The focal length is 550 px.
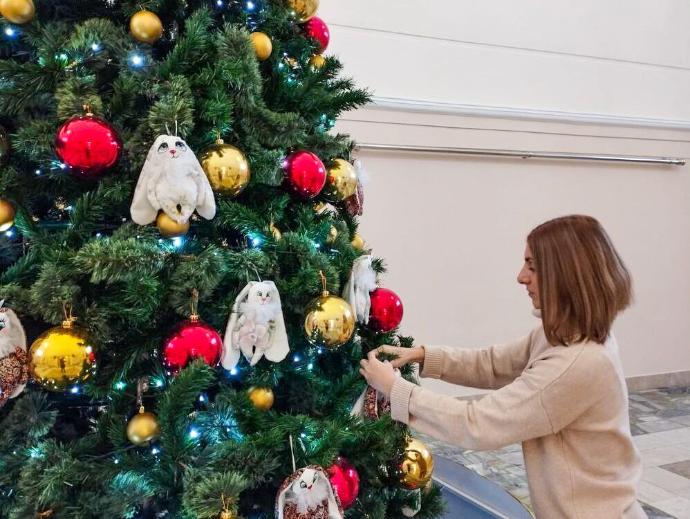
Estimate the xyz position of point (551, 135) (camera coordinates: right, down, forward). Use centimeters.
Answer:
(116, -70, 308)

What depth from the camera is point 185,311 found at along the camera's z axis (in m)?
0.77

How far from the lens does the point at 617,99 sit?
3240 mm

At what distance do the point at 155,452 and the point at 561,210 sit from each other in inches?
112

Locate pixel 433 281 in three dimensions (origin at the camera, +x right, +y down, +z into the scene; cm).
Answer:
(47, 12, 287)

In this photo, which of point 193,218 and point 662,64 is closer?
point 193,218

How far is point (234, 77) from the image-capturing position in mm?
817

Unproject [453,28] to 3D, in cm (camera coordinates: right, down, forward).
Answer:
(56, -120, 286)

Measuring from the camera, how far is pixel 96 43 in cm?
79

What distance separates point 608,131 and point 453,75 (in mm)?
1056

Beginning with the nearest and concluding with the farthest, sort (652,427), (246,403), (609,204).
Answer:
(246,403) < (652,427) < (609,204)

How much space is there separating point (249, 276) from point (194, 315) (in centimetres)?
10

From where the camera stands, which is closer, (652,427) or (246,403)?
(246,403)

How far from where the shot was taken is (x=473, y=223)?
2.94 meters

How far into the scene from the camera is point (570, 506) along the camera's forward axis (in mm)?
1019

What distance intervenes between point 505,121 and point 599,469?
89.7 inches

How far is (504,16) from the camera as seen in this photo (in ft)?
9.72

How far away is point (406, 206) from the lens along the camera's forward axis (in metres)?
2.81

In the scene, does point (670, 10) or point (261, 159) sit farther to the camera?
point (670, 10)

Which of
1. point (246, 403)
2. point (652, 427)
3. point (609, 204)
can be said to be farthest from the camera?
point (609, 204)

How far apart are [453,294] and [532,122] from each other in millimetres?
1050

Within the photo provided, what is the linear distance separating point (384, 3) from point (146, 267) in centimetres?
240

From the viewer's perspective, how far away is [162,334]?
803 mm
